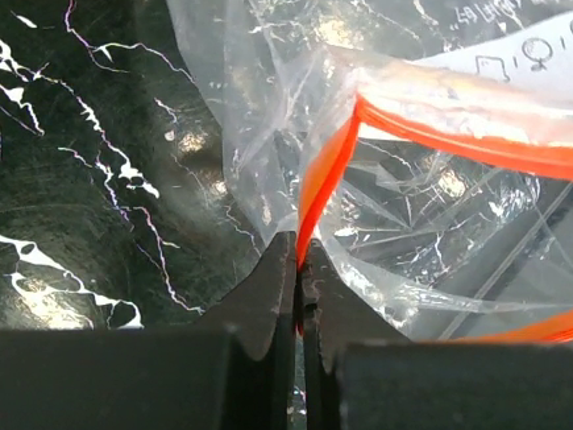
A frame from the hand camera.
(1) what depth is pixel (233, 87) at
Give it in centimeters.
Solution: 30.6 cm
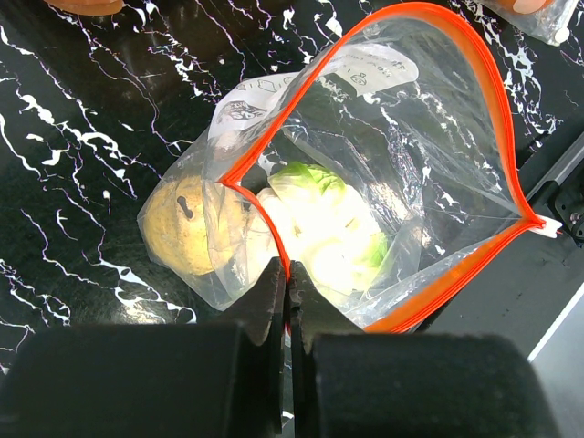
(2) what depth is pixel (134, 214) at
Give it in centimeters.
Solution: 29.7 cm
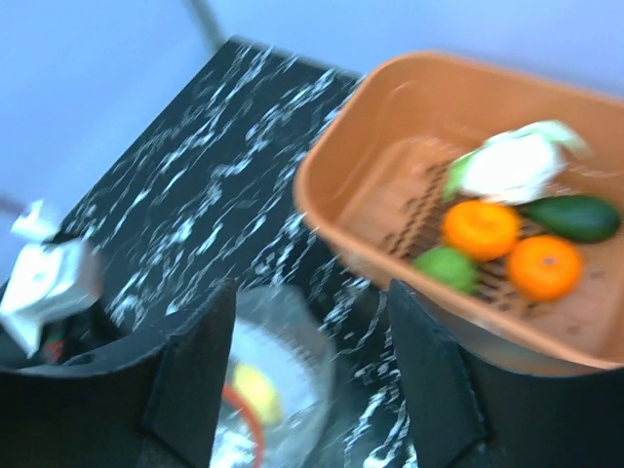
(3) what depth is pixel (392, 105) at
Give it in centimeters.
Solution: 51.8 cm
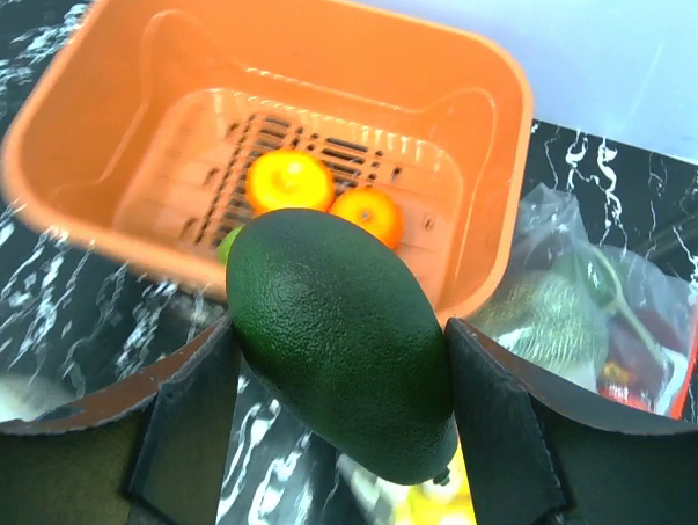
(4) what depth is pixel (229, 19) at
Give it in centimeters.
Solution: 44.7 cm
